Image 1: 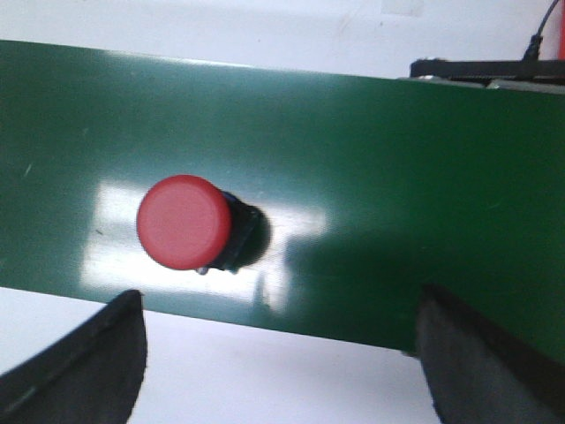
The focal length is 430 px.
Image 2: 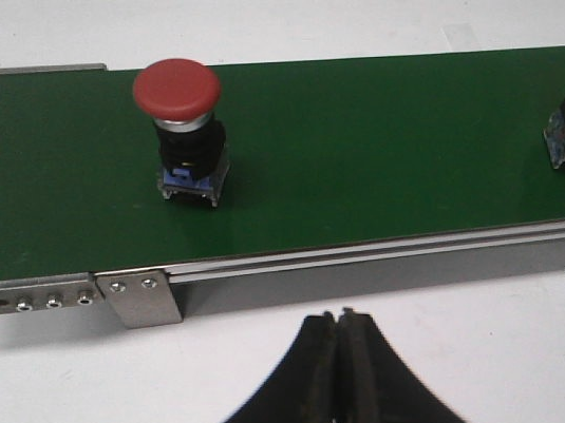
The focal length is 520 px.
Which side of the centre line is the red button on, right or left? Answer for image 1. left
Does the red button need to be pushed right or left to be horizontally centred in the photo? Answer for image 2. right
